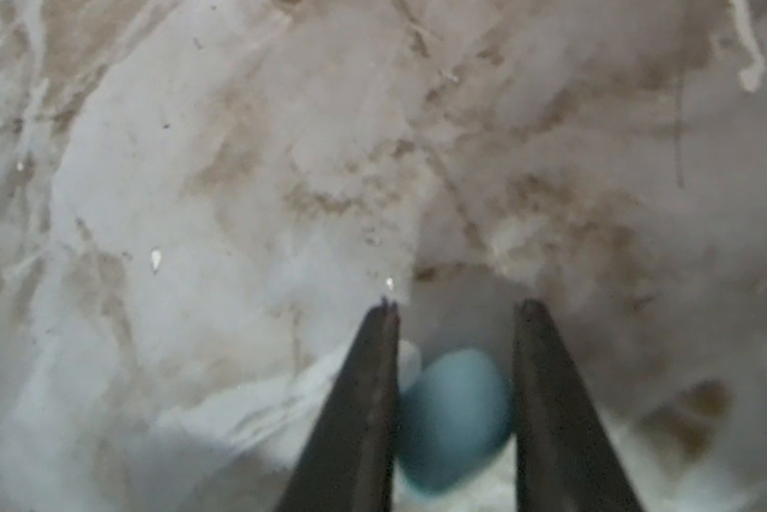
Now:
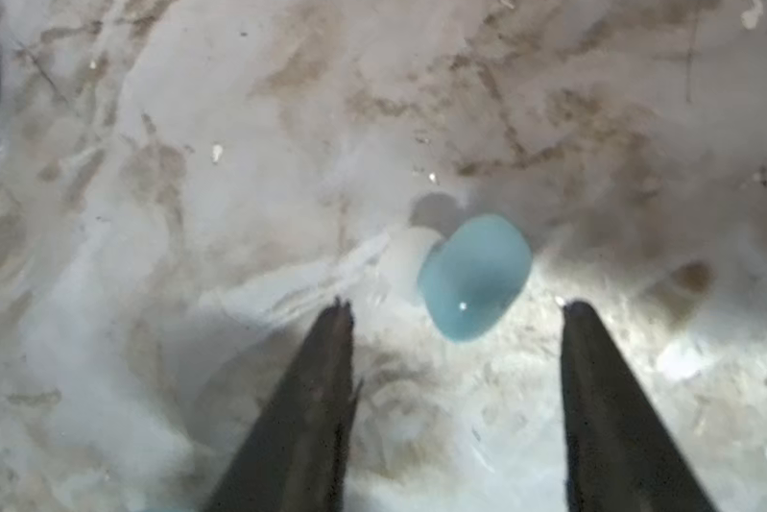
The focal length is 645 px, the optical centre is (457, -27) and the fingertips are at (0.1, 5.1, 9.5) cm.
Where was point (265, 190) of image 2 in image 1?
[211, 300]
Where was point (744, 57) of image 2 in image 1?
[746, 127]
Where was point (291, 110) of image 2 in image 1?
[226, 210]
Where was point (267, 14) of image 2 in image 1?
[187, 103]
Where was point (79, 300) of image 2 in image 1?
[41, 418]
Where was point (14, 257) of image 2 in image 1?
out of view
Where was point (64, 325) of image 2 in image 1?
[31, 444]
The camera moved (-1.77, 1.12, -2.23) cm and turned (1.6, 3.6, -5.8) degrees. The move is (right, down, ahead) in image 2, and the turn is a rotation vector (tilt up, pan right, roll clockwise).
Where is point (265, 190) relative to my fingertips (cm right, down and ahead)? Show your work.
Same point in image 1: (211, 300)
Lens distortion: small
With the camera's turn undone = (211, 300) rotated by (-1.6, -3.6, 5.8) degrees = (125, 303)
Shift in x = 125 - 265 = -140 px
Pixels from centre = 125 - 457 = -332 px
Depth = (focal length · move right - pixels from centre · move ahead) / shift = (645 · (-1.77) - (-332) · (-2.23)) / (-140) = (-1141.65 - 740.36) / (-140) = -1882.01 / (-140) = 13.4 cm
Right of the camera ≈ -4.0 cm
Down from the camera ≈ 4.2 cm
From the fingertips = (right, down, depth) - fingertips = (-4.0, 4.2, 13.4) - (0.1, 5.1, 9.5) = (-4.1, -0.9, 3.9) cm
If I closed now, would that point be between the fingertips? no
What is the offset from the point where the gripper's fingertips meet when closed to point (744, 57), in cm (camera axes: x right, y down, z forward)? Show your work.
Same point in image 1: (746, 127)
Lens distortion: small
With the camera's turn undone = (746, 127) rotated by (-1.6, -3.6, 5.8) degrees = (683, 168)
Shift in y = 168 - 57 = 111 px
Pixels from centre = 168 - (-27) = 195 px
Depth = (focal length · move down - pixels from centre · move ahead) / shift = (645 · 1.12 - 195 · (-2.23)) / 111 = (722.4 - (-434.85)) / 111 = 1157.25 / 111 = 10.4 cm
Right of the camera = (x - centre x) · depth / focal length = (744 - 457) · 10.4 / 645 = 4.6 cm
Down from the camera = (y - centre y) · depth / focal length = (57 - (-27)) · 10.4 / 645 = 1.4 cm
From the fingertips = (right, down, depth) - fingertips = (4.6, 1.4, 10.4) - (0.1, 5.1, 9.5) = (4.5, -3.7, 0.9) cm
If I closed now, would that point be between the fingertips? no
